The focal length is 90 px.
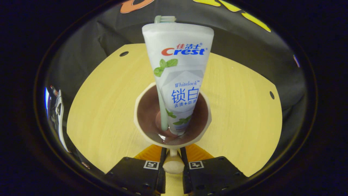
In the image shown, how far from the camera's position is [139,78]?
9.07 inches

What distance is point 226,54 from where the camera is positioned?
304 mm

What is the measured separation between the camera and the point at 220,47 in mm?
281

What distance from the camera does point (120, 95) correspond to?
0.682ft

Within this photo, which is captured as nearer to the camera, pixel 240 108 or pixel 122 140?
pixel 122 140

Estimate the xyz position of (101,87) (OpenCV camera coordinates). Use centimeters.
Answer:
(-25.2, -5.0, 21.8)

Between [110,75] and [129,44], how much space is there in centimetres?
27.1

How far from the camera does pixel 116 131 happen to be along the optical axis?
16.7 centimetres

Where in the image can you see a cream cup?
(141, 120)

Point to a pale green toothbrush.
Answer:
(163,108)

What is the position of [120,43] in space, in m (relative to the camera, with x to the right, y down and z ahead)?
(-0.355, -0.414, 0.354)

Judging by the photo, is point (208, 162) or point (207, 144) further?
point (207, 144)

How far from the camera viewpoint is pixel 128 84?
223 millimetres

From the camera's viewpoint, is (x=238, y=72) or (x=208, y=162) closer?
(x=208, y=162)

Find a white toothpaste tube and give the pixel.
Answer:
(179, 68)

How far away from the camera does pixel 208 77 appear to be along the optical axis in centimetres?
23.7

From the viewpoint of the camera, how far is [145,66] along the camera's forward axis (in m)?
0.26

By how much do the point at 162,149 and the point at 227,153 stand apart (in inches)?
6.97

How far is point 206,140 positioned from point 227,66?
31.0 cm

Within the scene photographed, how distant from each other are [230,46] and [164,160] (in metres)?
0.46
